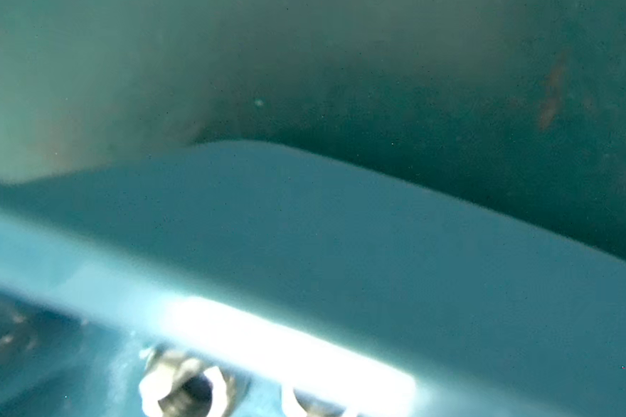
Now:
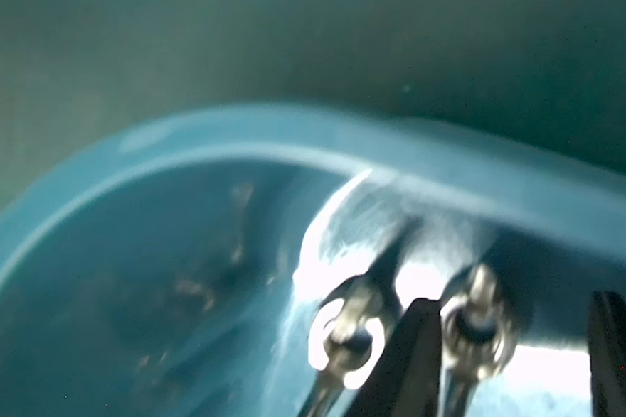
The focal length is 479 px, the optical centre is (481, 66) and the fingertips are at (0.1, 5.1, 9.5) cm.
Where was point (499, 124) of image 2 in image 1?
[361, 147]
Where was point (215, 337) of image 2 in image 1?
[38, 381]
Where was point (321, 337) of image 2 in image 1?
[149, 394]
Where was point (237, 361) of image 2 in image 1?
[61, 412]
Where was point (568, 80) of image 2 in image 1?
[438, 96]
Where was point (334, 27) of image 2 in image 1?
[176, 33]
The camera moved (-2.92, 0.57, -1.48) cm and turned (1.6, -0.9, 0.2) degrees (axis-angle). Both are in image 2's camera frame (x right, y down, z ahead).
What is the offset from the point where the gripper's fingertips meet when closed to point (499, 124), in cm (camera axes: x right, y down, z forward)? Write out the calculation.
Same point in image 1: (361, 147)
Lens distortion: small
Corrected for the turn = (361, 147) rotated by (-1.6, 0.9, -0.2) degrees = (369, 161)
Shift in x = 369 - 499 = -130 px
Pixels from centre = 369 - 481 = -112 px
Depth = (focal length * move right - pixels from centre * move ahead) / shift = (479 * (-2.92) - (-112) * (-1.48)) / (-130) = (-1398.68 - 165.76) / (-130) = -1564.44 / (-130) = 12.0 cm
Right of the camera = (x - centre x) * depth / focal length = (499 - 481) * 12.0 / 479 = 0.5 cm
Down from the camera = (y - centre y) * depth / focal length = (124 - 66) * 12.0 / 479 = 1.5 cm
Offset = (right, down, depth) - fingertips = (0.5, 1.5, 12.0) - (0.1, 5.1, 9.5) = (0.4, -3.6, 2.5) cm
Would closing now pinch that exact spot? no
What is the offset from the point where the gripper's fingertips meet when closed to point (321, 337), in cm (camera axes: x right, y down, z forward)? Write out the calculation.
Same point in image 1: (149, 394)
Lens distortion: small
Corrected for the turn = (149, 394) rotated by (-1.6, 0.9, -0.2) degrees = (155, 412)
Shift in x = 155 - 321 = -166 px
Pixels from centre = 155 - 481 = -326 px
Depth = (focal length * move right - pixels from centre * move ahead) / shift = (479 * (-2.92) - (-326) * (-1.48)) / (-166) = (-1398.68 - 482.48) / (-166) = -1881.16 / (-166) = 11.3 cm
Right of the camera ≈ -3.8 cm
Down from the camera ≈ 6.0 cm
Offset = (right, down, depth) - fingertips = (-3.8, 6.0, 11.3) - (0.1, 5.1, 9.5) = (-3.9, 0.9, 1.8) cm
Would closing now pinch that exact spot? maybe
